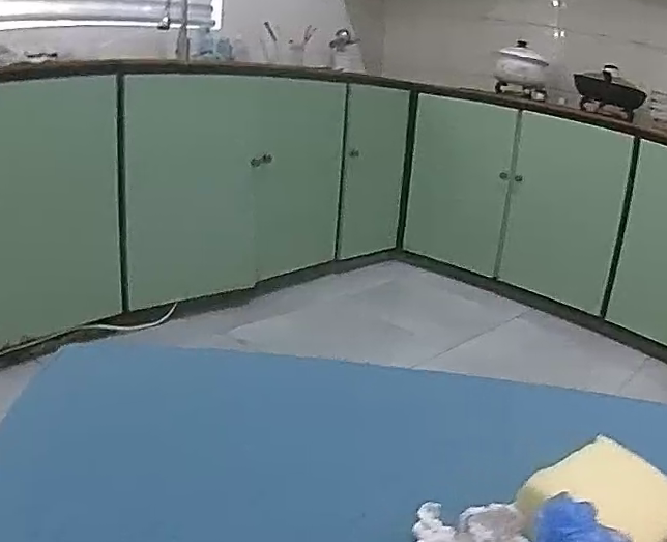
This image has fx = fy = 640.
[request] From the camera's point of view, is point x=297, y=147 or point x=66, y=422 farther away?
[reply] point x=297, y=147
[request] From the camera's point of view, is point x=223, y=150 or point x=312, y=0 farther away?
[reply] point x=312, y=0
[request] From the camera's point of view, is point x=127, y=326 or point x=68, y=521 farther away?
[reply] point x=127, y=326
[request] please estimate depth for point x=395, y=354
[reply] 1.79 m
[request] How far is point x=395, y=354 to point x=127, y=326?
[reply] 0.77 m
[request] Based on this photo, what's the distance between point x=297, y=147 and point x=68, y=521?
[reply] 1.90 m
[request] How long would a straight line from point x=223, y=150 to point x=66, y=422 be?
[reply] 1.57 m
